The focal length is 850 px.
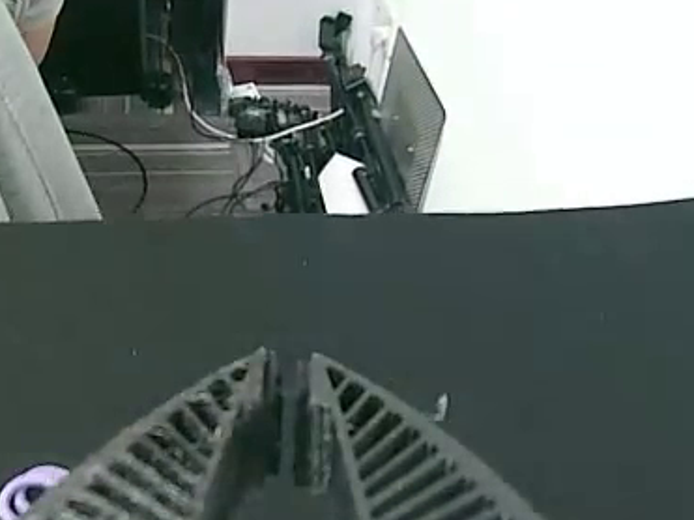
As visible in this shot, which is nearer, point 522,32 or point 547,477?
point 547,477

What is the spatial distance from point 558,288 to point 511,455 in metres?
0.133

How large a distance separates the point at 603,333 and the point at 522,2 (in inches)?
20.04

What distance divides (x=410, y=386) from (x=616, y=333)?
0.138m

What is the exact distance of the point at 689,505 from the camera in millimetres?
452

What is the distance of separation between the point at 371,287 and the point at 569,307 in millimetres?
127

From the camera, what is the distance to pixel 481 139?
3.448 ft

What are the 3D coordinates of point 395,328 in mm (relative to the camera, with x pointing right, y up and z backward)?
(30, -42, -523)

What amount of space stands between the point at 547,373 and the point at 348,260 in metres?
0.145

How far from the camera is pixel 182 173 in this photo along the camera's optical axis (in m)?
1.739

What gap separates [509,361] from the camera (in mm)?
509

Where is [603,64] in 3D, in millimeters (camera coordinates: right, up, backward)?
(239, 182, -788)

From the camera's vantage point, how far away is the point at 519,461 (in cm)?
46.3

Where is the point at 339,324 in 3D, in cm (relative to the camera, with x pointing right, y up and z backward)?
(-0.5, -4.0, -52.3)

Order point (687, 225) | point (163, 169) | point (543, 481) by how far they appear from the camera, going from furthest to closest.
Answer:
point (163, 169) → point (687, 225) → point (543, 481)

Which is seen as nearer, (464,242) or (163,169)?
(464,242)

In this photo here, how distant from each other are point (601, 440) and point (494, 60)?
24.42 inches

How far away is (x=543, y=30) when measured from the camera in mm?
881

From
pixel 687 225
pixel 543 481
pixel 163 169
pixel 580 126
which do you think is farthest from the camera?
pixel 163 169

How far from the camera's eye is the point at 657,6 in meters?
0.707

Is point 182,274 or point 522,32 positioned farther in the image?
point 522,32

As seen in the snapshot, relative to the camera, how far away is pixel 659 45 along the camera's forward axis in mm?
710

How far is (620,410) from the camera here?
490mm
